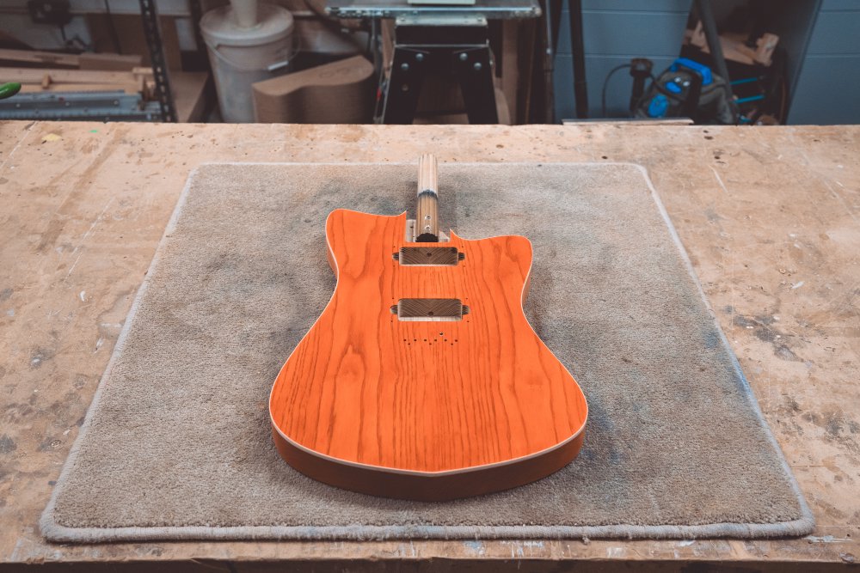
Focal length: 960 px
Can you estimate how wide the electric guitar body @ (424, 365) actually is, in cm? 33.2 cm.
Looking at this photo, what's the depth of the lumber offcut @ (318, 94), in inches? 89.9 in.
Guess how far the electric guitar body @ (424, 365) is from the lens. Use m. 1.152 m.
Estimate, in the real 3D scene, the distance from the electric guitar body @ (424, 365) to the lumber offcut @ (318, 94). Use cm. 128.3 cm.
